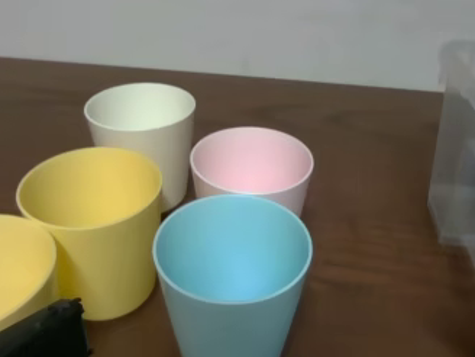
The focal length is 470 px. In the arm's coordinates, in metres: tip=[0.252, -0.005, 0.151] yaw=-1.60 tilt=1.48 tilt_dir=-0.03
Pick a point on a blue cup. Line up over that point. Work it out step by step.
Blue cup: pixel (232, 243)
Going straight down, the gripper lands: below the picture
Gap right in the picture ~ -0.028 m
Gap up in the picture ~ 0.142 m
Picture right, in the arm's axes = (cos(yaw), sin(yaw)) = (cos(-1.60), sin(-1.60)) = (-0.029, -1.000)
Picture up, in the arm's axes = (-sin(yaw), cos(yaw)) = (1.000, -0.029)
Move = gap right * picture right + gap up * picture up = -0.028 * (-0.029, -1.000) + 0.142 * (1.000, -0.029) = (0.143, 0.024) m
Goal = tip + move = (0.252, -0.005) + (0.143, 0.024) = (0.395, 0.019) m
Length of the move = sqrt(0.143**2 + 0.024**2) = 0.145 m
Lined up before moving (within 0.02 m)? 0.145 >= 0.02, so no
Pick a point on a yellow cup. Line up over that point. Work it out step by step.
Yellow cup: pixel (87, 195)
Going straight down, the gripper lands: below the picture
Gap right in the picture ~ -0.124 m
Gap up in the picture ~ 0.175 m
Picture right, in the arm's axes = (cos(yaw), sin(yaw)) = (cos(-1.60), sin(-1.60)) = (-0.029, -1.000)
Picture up, in the arm's axes = (-sin(yaw), cos(yaw)) = (1.000, -0.029)
Move = gap right * picture right + gap up * picture up = -0.124 * (-0.029, -1.000) + 0.175 * (1.000, -0.029) = (0.179, 0.119) m
Goal = tip + move = (0.252, -0.005) + (0.179, 0.119) = (0.431, 0.114) m
Length of the move = sqrt(0.179**2 + 0.119**2) = 0.215 m
Lined up before moving (within 0.02 m)? 0.215 >= 0.02, so no
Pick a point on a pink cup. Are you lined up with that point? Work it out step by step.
Pink cup: pixel (248, 160)
Going straight down, the gripper lands: below the picture
Gap right in the picture ~ -0.027 m
Gap up in the picture ~ 0.220 m
Picture right, in the arm's axes = (cos(yaw), sin(yaw)) = (cos(-1.60), sin(-1.60)) = (-0.029, -1.000)
Picture up, in the arm's axes = (-sin(yaw), cos(yaw)) = (1.000, -0.029)
Move = gap right * picture right + gap up * picture up = -0.027 * (-0.029, -1.000) + 0.220 * (1.000, -0.029) = (0.221, 0.021) m
Goal = tip + move = (0.252, -0.005) + (0.221, 0.021) = (0.473, 0.016) m
Length of the move = sqrt(0.221**2 + 0.021**2) = 0.222 m
Lined up (within 0.02 m)? 0.222 >= 0.02, so no
